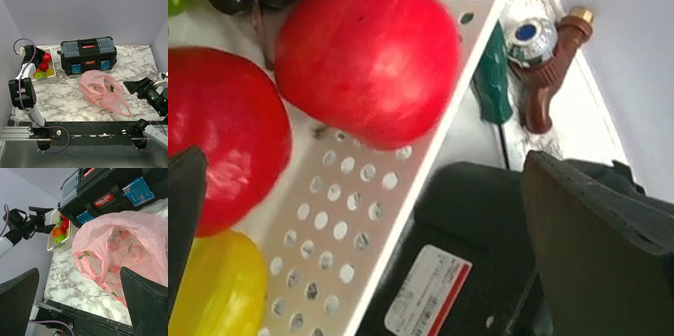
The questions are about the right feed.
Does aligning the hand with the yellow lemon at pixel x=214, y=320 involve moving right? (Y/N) N.
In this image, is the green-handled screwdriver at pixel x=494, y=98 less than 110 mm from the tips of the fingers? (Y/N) N.
